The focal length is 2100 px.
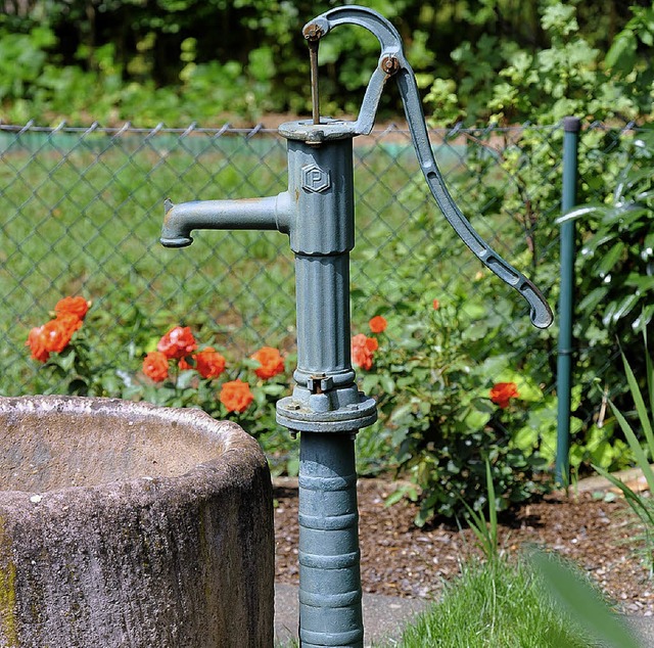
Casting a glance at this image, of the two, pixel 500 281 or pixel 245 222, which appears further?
pixel 500 281

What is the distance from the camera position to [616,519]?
591 centimetres

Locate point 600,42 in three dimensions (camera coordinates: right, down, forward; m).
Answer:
(2.15, -2.22, 16.56)

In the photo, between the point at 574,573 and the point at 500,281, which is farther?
the point at 500,281

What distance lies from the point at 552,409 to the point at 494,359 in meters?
0.24

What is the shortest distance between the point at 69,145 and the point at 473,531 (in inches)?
320

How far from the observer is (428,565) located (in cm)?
555

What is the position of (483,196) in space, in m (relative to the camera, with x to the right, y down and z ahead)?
(0.52, -0.42, 6.93)

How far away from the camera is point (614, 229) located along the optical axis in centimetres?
600

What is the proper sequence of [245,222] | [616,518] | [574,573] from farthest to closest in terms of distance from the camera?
[616,518]
[245,222]
[574,573]

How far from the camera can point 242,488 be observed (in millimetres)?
3008

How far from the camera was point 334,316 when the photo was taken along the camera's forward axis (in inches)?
124

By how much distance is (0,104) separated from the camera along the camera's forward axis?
53.9 ft

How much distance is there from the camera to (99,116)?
52.9ft

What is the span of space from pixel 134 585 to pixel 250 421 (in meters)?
3.34

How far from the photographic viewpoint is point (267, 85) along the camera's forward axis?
16719mm

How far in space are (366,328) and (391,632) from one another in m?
3.49

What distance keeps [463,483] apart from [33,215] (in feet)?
18.8

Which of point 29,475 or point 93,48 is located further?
point 93,48

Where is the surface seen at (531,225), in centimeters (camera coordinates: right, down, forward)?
(65, -31, 666)

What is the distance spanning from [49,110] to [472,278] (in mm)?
8883

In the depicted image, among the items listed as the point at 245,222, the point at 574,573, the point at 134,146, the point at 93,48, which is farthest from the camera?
the point at 93,48

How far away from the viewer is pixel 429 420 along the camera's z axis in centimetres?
583
